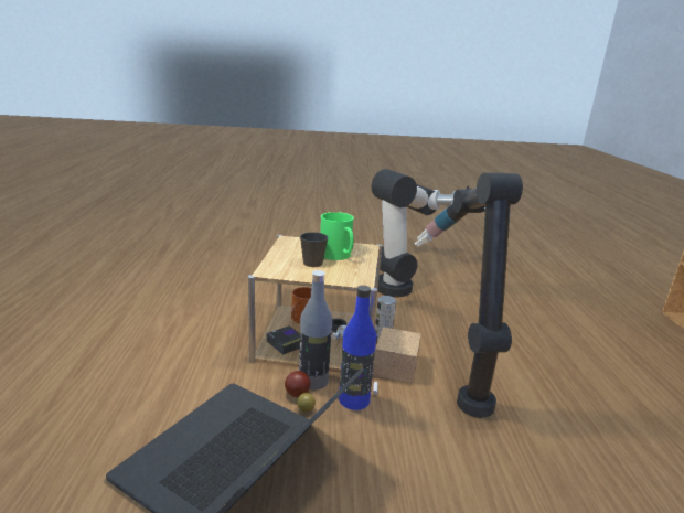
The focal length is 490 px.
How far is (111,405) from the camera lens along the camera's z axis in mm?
1110

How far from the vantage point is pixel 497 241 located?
42.07 inches

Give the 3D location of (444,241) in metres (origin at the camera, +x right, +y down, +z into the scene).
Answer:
(0.477, -0.072, 2.307)

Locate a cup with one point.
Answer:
[313,248]

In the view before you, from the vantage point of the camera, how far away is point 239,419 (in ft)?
3.534

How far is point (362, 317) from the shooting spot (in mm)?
1085

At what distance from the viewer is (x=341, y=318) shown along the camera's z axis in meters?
1.537

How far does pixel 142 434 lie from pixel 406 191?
1.023 metres

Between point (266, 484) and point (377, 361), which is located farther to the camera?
point (377, 361)

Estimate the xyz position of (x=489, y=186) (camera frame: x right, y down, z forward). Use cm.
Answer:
(31.0, -14.6, 104.4)

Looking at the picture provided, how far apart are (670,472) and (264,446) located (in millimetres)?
849

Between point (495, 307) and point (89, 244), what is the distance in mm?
1665

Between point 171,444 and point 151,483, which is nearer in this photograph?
point 151,483

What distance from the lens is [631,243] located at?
8.016 ft

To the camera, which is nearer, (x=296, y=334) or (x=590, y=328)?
(x=296, y=334)

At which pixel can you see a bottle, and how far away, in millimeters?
(316, 334), 1154 millimeters

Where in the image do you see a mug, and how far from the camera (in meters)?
[338, 235], 1.319 meters

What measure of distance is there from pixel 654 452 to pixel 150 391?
45.45 inches

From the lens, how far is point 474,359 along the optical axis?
113.9cm

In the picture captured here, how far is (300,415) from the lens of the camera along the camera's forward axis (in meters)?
1.106
